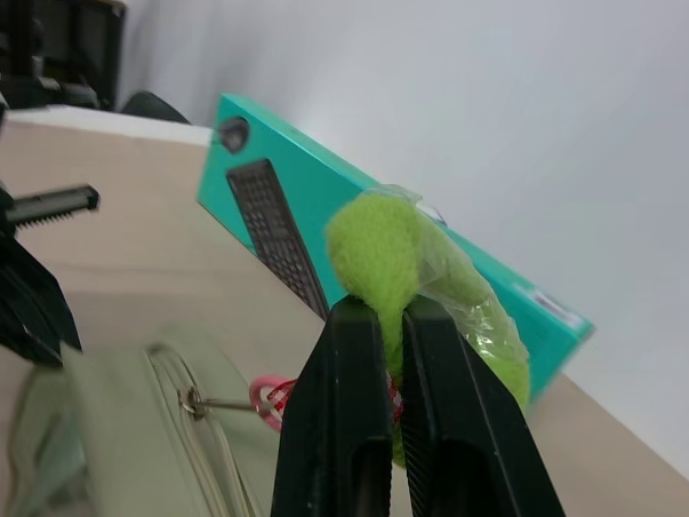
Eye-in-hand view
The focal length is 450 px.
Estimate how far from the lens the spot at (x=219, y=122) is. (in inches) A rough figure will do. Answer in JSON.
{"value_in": 22}
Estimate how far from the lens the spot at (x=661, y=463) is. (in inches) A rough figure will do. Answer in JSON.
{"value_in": 19}
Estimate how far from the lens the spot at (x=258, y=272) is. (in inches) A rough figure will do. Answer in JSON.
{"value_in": 21}
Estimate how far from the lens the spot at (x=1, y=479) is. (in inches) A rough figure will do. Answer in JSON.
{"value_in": 9}
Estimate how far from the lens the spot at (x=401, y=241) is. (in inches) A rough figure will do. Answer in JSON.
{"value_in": 3}
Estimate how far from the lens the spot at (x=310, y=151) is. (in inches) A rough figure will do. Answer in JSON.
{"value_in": 19}
